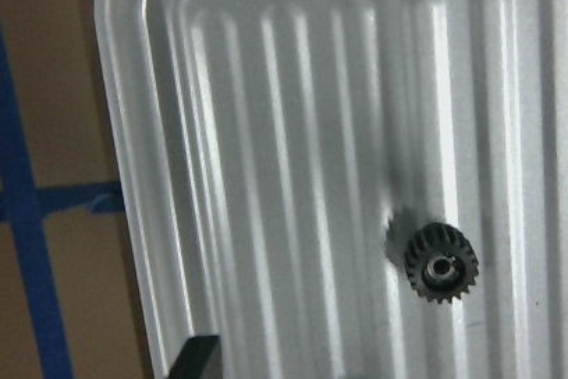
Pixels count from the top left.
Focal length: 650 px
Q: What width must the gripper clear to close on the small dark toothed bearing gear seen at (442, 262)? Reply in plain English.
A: Somewhere near 2.0cm.
